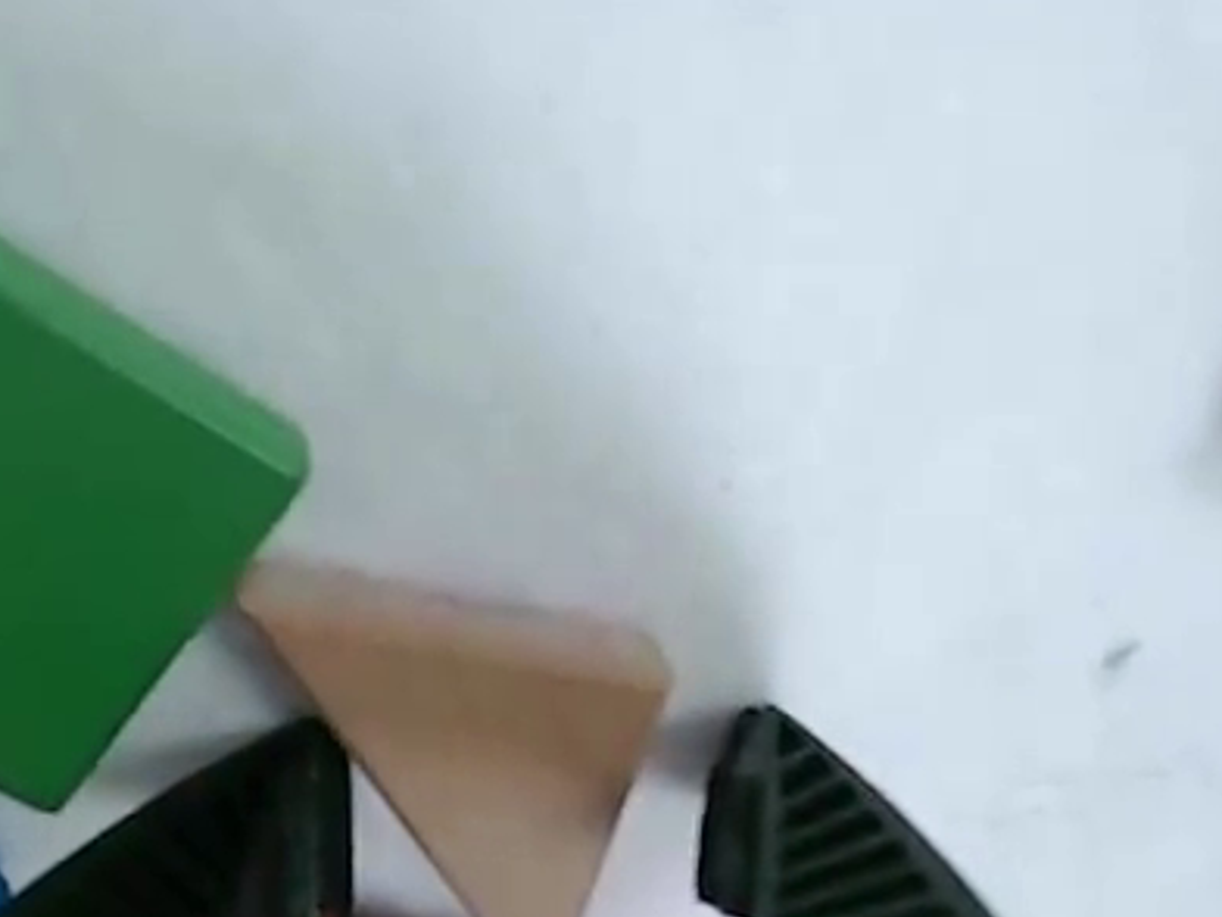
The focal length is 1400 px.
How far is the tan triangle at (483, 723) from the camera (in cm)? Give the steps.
True size ≈ 2.8 cm
Endpoints: (385, 798), (619, 621)
Apparent size = √((619 - 385)² + (798 - 621)²) = 293 px
Distance = focal length · true size / apparent size = 1400 · 2.8 / 293 = 13.4 cm
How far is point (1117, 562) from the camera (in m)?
0.135
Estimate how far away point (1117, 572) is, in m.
0.135
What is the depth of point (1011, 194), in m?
0.119
